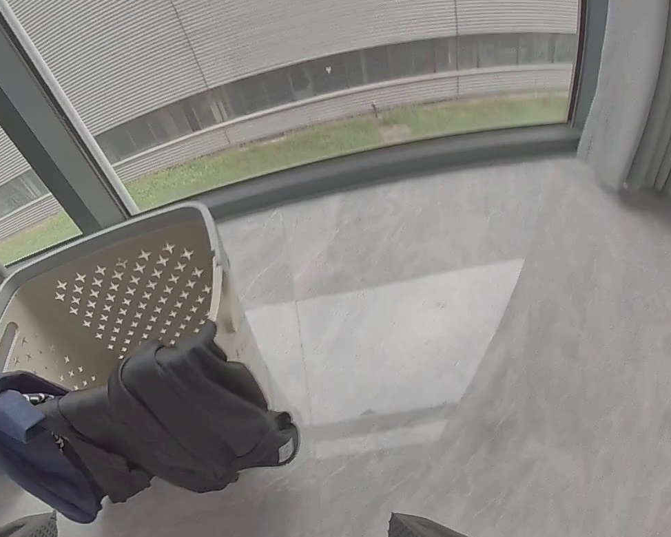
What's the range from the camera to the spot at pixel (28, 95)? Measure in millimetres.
605 millimetres
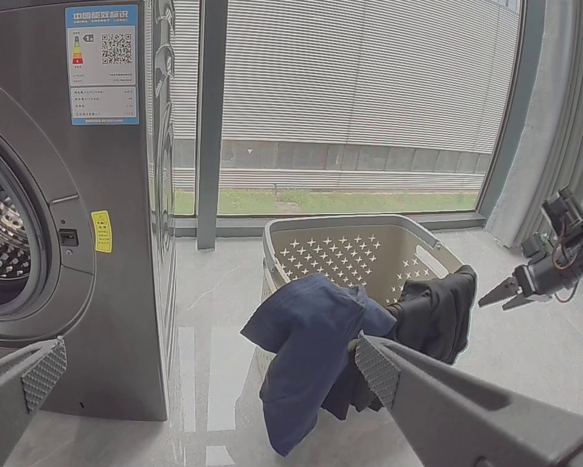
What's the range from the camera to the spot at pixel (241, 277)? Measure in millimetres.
1013 millimetres
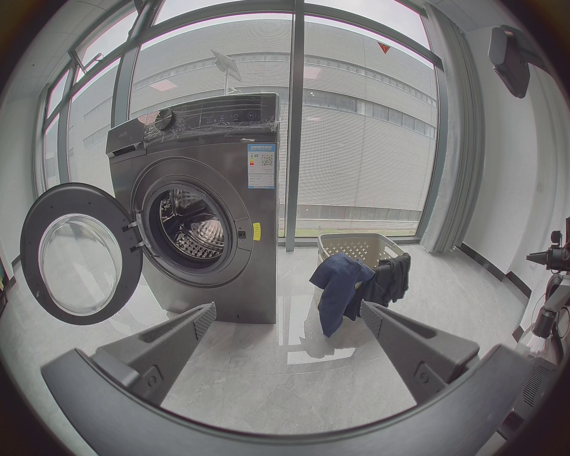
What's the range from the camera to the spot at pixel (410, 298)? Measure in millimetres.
730 millimetres
